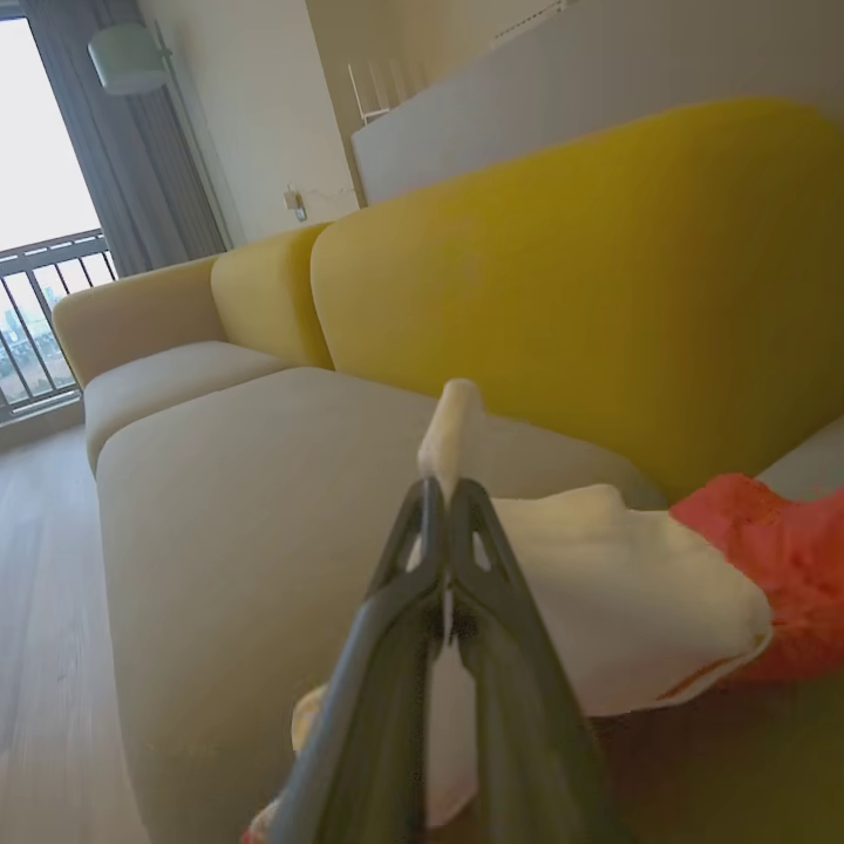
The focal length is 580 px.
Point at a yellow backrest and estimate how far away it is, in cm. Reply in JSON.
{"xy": [617, 277], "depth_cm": 62.7}
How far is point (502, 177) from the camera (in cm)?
79.1
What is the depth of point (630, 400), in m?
0.67
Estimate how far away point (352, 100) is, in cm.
163.0
